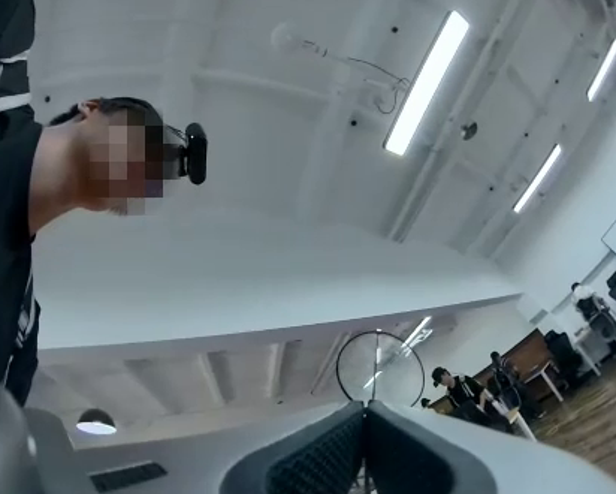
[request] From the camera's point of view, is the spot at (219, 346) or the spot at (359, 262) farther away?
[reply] The spot at (359, 262).
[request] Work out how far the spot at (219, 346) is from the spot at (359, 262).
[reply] 1.58 meters.
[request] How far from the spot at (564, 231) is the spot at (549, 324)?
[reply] 1.68 meters.
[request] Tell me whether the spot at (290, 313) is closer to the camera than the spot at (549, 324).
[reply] Yes.
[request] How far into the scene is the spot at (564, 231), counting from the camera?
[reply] 2.34 meters.
